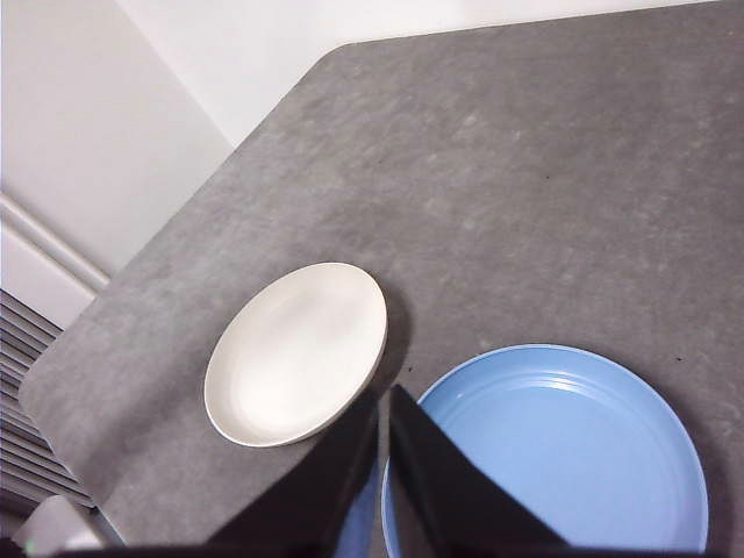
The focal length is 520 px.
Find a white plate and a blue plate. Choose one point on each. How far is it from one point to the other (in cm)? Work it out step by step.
White plate: at (298, 353), depth ≈ 51.5 cm
Blue plate: at (562, 424), depth ≈ 36.7 cm
Difference in the image plane ≈ 20.9 cm
Depth difference = 51.5 - 36.7 = 14.8 cm
Total distance = √(difference in the image plane² + depth difference²) = √(20.9² + 14.8²) = 25.6 cm
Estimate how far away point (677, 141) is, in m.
0.480
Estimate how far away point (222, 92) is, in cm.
134.7
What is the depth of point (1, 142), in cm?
114.1
